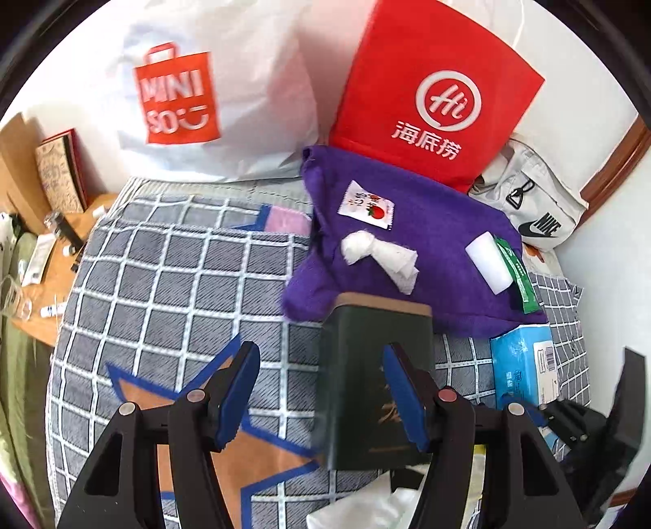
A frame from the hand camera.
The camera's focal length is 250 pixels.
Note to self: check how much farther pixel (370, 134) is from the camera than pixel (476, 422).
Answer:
20.5 cm
